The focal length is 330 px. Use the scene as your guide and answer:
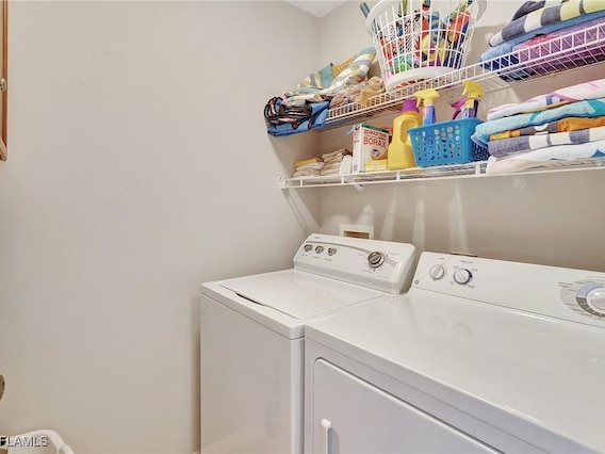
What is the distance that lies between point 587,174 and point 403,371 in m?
0.93

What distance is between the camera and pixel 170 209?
1530 millimetres

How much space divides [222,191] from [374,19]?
1001 millimetres

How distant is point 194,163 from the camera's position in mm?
1586

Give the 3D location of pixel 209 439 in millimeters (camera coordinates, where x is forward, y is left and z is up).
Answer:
(1466, 401, -921)

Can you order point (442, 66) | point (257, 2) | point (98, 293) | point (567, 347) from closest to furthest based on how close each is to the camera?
point (567, 347)
point (442, 66)
point (98, 293)
point (257, 2)

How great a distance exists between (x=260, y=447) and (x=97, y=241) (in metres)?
0.99

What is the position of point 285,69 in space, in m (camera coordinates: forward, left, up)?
(1.89, 0.09, 0.89)

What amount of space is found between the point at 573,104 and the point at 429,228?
769 millimetres

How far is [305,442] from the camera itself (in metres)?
0.97

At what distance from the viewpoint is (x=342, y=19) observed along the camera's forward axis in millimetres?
1896

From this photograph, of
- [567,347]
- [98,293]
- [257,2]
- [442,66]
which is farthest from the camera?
[257,2]

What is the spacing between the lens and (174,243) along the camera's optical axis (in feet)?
5.07

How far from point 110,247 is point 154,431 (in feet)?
2.77

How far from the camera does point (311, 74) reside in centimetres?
198

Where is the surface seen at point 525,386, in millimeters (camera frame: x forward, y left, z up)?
(620, -425, -303)

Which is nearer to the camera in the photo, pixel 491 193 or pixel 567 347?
pixel 567 347

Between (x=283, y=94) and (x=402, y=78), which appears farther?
(x=283, y=94)

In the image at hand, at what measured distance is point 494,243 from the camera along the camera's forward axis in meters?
1.29

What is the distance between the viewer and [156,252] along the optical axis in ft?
4.93

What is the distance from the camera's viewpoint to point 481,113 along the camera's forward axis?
4.34ft

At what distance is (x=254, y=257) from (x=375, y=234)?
0.66 metres

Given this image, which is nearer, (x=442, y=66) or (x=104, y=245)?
(x=442, y=66)
